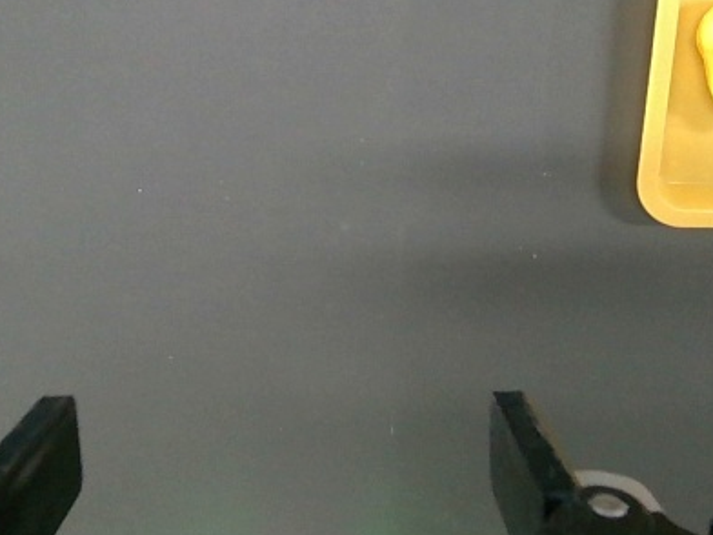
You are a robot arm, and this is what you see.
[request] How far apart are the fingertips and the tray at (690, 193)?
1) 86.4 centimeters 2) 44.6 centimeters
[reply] 2) 44.6 centimeters
